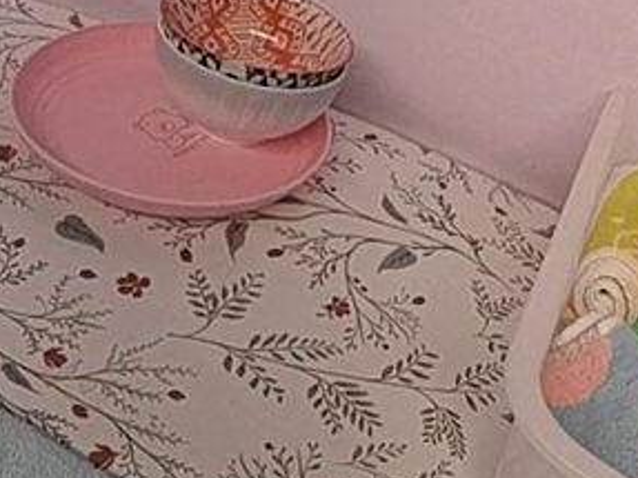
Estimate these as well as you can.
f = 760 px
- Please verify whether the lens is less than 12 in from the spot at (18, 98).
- no
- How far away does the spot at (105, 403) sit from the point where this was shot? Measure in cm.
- 31.7 cm
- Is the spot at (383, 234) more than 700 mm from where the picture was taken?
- no
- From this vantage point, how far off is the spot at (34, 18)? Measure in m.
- 0.538 m
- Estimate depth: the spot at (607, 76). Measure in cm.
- 49.2 cm
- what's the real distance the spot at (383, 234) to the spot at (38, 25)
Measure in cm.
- 30.3 cm
